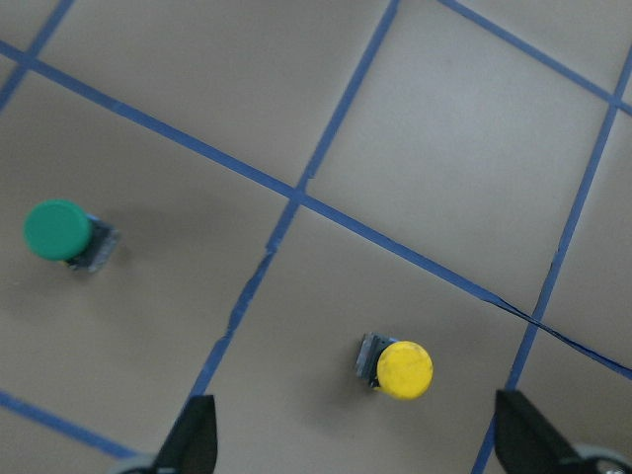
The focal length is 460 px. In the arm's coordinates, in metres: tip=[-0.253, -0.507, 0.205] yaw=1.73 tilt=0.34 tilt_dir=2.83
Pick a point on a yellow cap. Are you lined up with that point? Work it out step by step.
Yellow cap: pixel (405, 364)
Where the gripper would land: (293, 361)
Offset right in the picture ≈ 0.067 m
Offset up in the picture ≈ 0.000 m
Picture right, in the arm's axes = (cos(yaw), sin(yaw)) = (cos(1.73), sin(1.73)) = (-0.159, 0.987)
Picture up, in the arm's axes = (-sin(yaw), cos(yaw)) = (-0.987, -0.159)
Move = offset right · picture right + offset up · picture up = 0.067 · (-0.159, 0.987) + 0.000 · (-0.987, -0.159) = (-0.011, 0.066) m
Goal = tip + move = (-0.253, -0.507) + (-0.011, 0.066) = (-0.264, -0.441) m
Distance to move = √((-0.011)² + 0.066²) = 0.067 m
Lined up (within 0.02 m)? 0.067 ≥ 0.02, so no
